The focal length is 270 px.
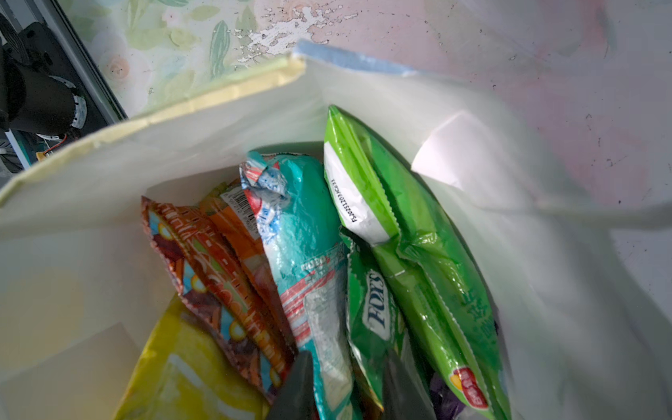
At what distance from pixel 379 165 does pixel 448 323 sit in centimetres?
8.5

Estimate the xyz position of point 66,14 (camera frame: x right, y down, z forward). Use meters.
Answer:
(-0.329, -0.224, 0.332)

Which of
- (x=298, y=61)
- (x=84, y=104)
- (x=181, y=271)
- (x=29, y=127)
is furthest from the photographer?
(x=84, y=104)

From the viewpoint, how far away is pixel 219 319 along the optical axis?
0.414ft

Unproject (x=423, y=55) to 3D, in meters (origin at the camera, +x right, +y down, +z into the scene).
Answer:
(0.104, -0.170, 0.315)

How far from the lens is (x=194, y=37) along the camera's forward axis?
1.066ft

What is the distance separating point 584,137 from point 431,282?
31.7 centimetres

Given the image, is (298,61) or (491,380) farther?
(491,380)

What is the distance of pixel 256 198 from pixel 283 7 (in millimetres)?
289

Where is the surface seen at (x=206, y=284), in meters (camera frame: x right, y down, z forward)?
(-0.062, 0.034, 0.130)

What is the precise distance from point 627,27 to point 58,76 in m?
0.671

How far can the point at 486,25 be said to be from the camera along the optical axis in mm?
311

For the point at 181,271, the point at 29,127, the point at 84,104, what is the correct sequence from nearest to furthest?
the point at 181,271 → the point at 29,127 → the point at 84,104

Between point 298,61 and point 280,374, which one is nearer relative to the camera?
point 298,61

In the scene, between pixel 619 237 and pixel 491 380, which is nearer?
pixel 491 380

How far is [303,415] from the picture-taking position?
0.074 metres

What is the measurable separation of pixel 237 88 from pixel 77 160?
0.051m

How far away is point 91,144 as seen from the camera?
0.241 ft

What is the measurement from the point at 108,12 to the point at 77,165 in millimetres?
385

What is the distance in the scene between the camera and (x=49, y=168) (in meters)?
0.078

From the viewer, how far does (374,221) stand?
0.444 feet

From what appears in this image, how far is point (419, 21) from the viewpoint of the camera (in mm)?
314

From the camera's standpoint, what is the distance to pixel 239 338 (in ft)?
0.424
